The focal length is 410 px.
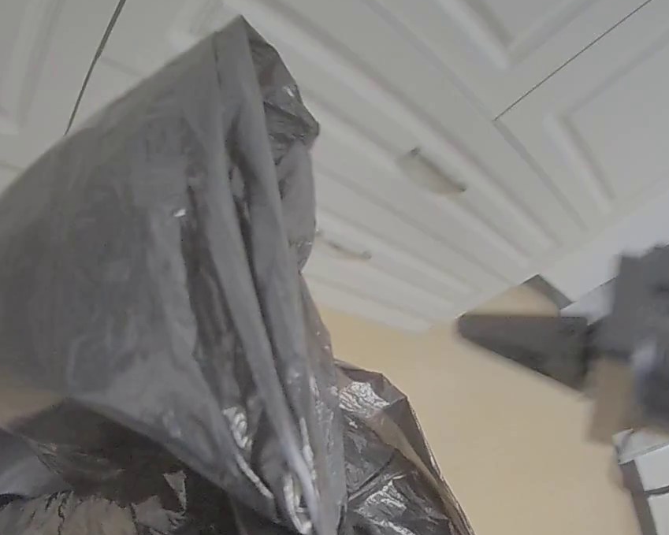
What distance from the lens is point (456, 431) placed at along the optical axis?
0.861 m

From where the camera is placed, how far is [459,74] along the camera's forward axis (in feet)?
1.356

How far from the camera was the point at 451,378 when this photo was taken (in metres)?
0.961

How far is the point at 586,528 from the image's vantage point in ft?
3.511

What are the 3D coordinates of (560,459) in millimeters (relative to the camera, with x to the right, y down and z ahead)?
(767, 632, 1179)

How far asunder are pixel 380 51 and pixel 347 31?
0.040 m

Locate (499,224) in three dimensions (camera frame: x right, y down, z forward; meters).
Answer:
(0.264, -0.071, 0.632)

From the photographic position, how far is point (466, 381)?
100.2cm

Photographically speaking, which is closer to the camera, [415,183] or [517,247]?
[415,183]

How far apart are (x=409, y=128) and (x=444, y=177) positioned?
0.095m

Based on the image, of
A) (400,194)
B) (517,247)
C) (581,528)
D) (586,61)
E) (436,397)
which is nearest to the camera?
(586,61)

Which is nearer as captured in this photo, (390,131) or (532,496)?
(390,131)

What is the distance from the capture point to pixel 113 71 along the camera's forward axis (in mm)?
347

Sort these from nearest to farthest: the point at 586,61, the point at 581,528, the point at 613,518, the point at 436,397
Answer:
1. the point at 586,61
2. the point at 436,397
3. the point at 581,528
4. the point at 613,518

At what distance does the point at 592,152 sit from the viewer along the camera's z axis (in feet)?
1.748

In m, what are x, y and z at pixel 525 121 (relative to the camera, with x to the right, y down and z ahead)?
(0.238, -0.186, 0.476)

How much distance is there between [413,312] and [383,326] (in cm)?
7.8

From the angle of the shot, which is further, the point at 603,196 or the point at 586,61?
the point at 603,196

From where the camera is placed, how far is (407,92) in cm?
42.4

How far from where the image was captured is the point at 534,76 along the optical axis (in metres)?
0.425

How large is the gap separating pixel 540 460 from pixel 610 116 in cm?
100.8

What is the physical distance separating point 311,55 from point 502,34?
0.651ft

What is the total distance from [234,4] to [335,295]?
0.523 meters
